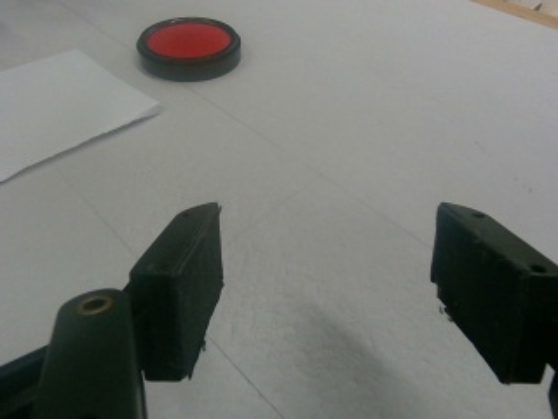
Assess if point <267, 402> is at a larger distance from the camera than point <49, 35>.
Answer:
no
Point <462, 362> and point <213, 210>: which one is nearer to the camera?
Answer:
Point <213, 210> is nearer the lens.
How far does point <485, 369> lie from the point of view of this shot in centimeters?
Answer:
Close to 12.7 cm.
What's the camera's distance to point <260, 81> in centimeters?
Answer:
24.9 cm or so.
